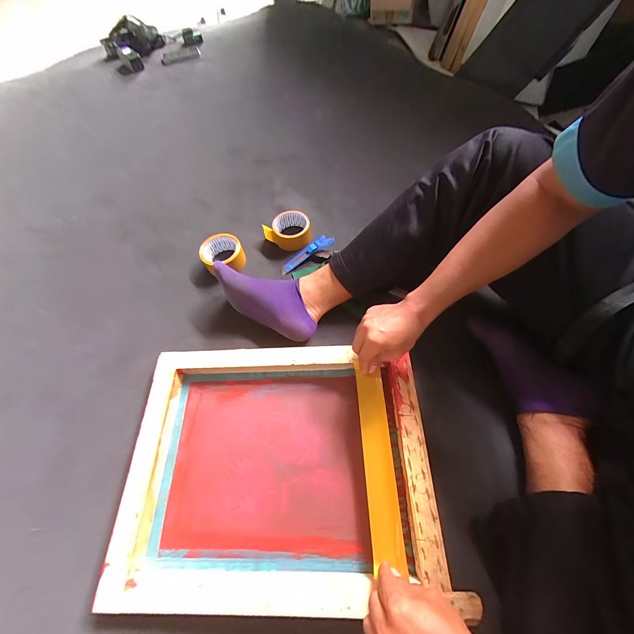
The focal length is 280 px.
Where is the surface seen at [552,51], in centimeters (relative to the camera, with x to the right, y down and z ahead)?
(68.7, -77.2, 81.7)

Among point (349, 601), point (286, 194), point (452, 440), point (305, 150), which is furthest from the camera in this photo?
point (305, 150)

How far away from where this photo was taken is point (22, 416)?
1.716 feet

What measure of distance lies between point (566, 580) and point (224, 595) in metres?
0.435

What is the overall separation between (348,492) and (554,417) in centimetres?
34.1

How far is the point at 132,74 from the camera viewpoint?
1045 mm

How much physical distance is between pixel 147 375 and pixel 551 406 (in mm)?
712

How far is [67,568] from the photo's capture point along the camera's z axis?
16.95 inches

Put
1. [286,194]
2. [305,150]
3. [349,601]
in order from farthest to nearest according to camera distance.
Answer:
[305,150] > [286,194] > [349,601]

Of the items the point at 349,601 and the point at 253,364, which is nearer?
the point at 349,601

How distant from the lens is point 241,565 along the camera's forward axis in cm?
41.6

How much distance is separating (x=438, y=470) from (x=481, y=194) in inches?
18.16

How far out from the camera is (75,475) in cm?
48.5

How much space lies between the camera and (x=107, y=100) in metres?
1.047

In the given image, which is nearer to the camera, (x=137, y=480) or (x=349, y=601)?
(x=349, y=601)

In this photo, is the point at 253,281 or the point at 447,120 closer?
the point at 253,281

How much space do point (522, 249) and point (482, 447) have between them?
0.315 m

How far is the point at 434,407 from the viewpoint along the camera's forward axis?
505 millimetres

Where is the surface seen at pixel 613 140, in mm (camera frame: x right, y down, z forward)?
(274, -163, 259)

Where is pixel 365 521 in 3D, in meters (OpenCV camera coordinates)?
(0.076, 0.318, 0.438)

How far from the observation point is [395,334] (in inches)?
16.50

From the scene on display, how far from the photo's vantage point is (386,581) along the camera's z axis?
0.323 m

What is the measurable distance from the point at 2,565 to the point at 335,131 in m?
1.219
